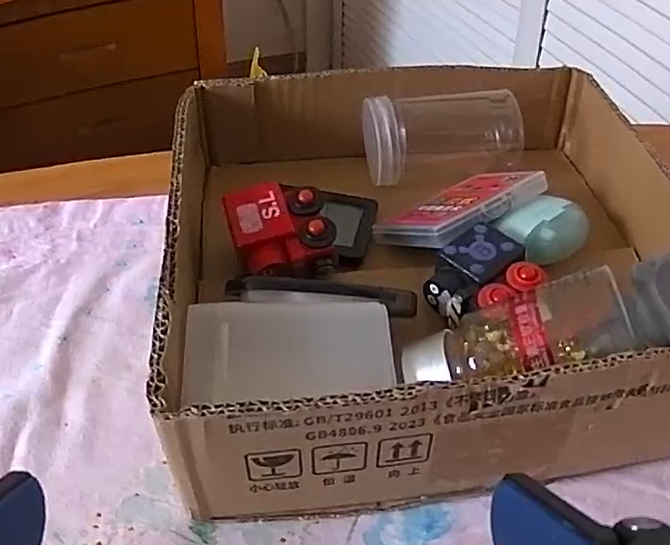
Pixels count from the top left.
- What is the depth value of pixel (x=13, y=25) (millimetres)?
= 986
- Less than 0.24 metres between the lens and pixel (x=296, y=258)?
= No.
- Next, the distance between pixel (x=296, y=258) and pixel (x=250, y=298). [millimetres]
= 36
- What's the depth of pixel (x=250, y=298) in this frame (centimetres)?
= 31.3
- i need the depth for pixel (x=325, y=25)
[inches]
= 62.8
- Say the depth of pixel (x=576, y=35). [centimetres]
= 76.5
